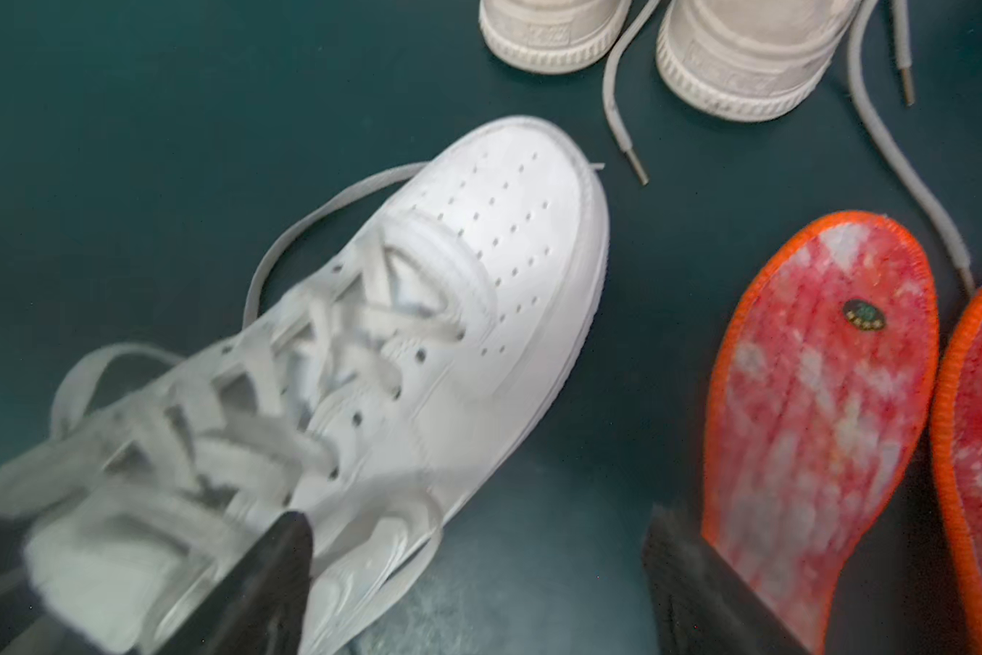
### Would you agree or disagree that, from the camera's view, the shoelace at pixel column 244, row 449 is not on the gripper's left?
disagree

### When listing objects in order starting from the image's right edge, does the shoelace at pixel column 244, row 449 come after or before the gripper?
after

